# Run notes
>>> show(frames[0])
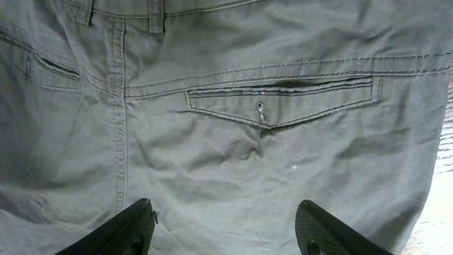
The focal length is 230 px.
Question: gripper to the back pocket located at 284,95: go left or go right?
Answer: Right

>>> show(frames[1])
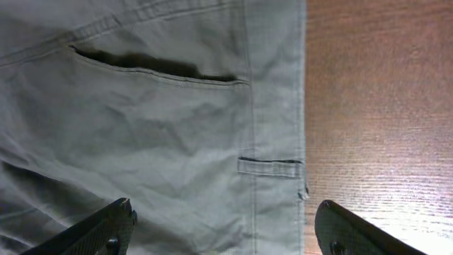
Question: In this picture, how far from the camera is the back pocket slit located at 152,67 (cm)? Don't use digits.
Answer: Twenty-three centimetres

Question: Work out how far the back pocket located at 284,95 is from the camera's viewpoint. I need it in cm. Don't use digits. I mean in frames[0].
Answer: Seventeen centimetres

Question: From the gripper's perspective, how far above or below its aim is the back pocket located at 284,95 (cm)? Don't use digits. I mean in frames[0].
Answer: Up: two centimetres

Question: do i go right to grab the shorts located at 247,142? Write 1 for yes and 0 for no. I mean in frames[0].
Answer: 1

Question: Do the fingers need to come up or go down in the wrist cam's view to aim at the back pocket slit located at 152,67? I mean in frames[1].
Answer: Up

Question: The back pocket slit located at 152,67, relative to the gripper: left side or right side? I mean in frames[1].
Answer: Left

